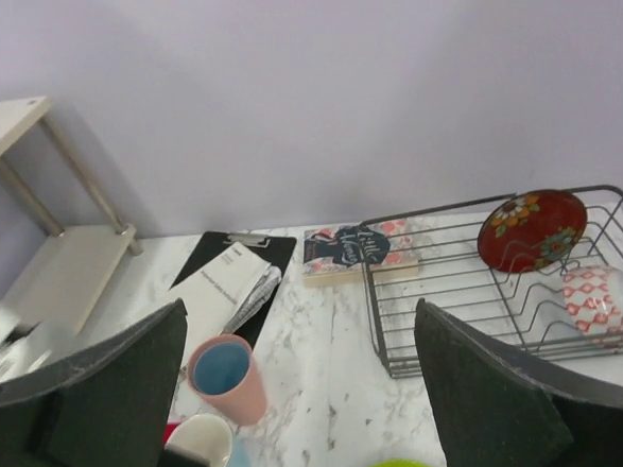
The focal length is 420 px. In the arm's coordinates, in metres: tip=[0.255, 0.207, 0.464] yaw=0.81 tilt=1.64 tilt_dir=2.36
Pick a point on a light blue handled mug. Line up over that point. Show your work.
Light blue handled mug: pixel (206, 435)
Going straight down, the gripper lands: below the image
Offset right in the image ≈ -0.196 m
Offset up in the image ≈ 0.110 m
Image right, in the arm's axes = (cos(yaw), sin(yaw)) = (cos(0.81), sin(0.81)) = (0.689, 0.724)
Image up, in the arm's axes = (-sin(yaw), cos(yaw)) = (-0.724, 0.689)
Move = offset right * image right + offset up * image up = -0.196 * (0.689, 0.724) + 0.110 * (-0.724, 0.689) = (-0.215, -0.066) m
Goal = tip + move = (0.255, 0.207) + (-0.215, -0.066) = (0.040, 0.141) m
Length of the move = sqrt((-0.215)^2 + (-0.066)^2) = 0.225 m
Lined up before moving (within 0.02 m)? 0.225 >= 0.02, so no
